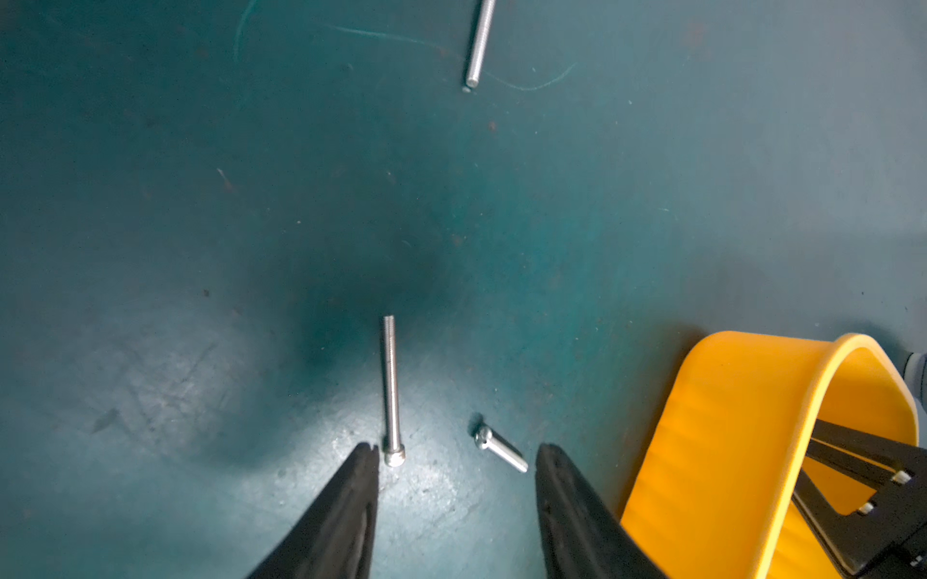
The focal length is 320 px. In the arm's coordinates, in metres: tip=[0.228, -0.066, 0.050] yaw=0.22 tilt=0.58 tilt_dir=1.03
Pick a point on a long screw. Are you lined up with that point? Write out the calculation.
Long screw: at (390, 386)
Spot straight below the gripper: (419, 408)
Error right in the picture ~ -0.012 m
Error up in the picture ~ 0.011 m
Picture right, in the arm's axes = (cos(yaw), sin(yaw)) = (cos(0.22), sin(0.22)) = (0.976, 0.218)
Picture up, in the arm's axes = (-sin(yaw), cos(yaw)) = (-0.218, 0.976)
Move = error right * picture right + error up * picture up = -0.012 * (0.976, 0.218) + 0.011 * (-0.218, 0.976) = (-0.014, 0.008) m
Goal = tip + move = (0.228, -0.066) + (-0.014, 0.008) = (0.214, -0.058) m
Distance to move = sqrt((-0.014)**2 + 0.008**2) = 0.016 m
Lined up (within 0.02 m)? 0.016 < 0.02, so yes
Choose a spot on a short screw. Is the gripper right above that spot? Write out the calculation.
Short screw: at (500, 449)
Spot straight below the gripper: (419, 408)
Error right in the picture ~ 0.037 m
Error up in the picture ~ -0.024 m
Picture right, in the arm's axes = (cos(yaw), sin(yaw)) = (cos(0.22), sin(0.22)) = (0.976, 0.218)
Picture up, in the arm's axes = (-sin(yaw), cos(yaw)) = (-0.218, 0.976)
Move = error right * picture right + error up * picture up = 0.037 * (0.976, 0.218) + (-0.024) * (-0.218, 0.976) = (0.041, -0.015) m
Goal = tip + move = (0.228, -0.066) + (0.041, -0.015) = (0.269, -0.081) m
Distance to move = sqrt(0.041**2 + (-0.015)**2) = 0.044 m
Lined up (within 0.02 m)? 0.044 >= 0.02, so no
